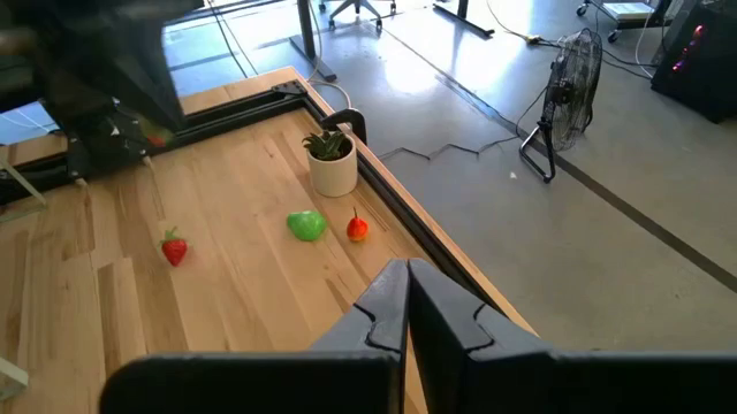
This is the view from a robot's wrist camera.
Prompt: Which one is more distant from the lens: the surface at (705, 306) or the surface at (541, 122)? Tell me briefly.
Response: It's the surface at (541, 122).

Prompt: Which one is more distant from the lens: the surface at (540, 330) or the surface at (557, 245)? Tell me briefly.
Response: It's the surface at (557, 245).

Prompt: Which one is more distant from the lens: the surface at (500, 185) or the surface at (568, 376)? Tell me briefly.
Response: It's the surface at (500, 185).

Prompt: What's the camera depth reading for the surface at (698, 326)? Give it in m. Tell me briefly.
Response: 1.33 meters.

